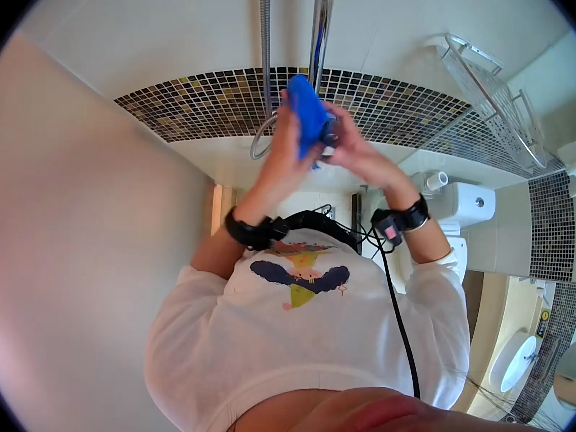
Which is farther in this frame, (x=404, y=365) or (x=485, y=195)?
(x=485, y=195)

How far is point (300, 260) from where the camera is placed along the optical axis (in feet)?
0.95

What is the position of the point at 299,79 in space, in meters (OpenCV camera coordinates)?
(0.015, -0.201, 0.279)

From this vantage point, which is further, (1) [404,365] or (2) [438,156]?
(2) [438,156]

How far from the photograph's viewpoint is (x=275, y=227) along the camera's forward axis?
34.6cm

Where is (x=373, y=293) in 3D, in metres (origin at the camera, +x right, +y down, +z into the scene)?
(0.108, 0.097, 0.252)

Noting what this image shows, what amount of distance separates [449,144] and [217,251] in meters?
0.76

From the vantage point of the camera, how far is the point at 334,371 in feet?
0.48

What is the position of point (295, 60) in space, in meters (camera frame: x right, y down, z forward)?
(0.012, -0.294, 0.340)

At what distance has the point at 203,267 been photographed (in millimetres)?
350

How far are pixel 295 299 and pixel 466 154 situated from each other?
2.680 feet

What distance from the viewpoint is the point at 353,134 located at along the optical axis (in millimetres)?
276

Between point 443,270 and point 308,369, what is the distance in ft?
0.94

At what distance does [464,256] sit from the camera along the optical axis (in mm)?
935

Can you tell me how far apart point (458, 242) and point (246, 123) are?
3.899 ft

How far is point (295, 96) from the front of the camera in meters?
0.28

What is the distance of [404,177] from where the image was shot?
28.4cm

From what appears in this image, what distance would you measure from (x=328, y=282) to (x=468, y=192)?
0.93m

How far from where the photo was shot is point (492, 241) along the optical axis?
876mm

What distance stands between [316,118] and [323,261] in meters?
0.19
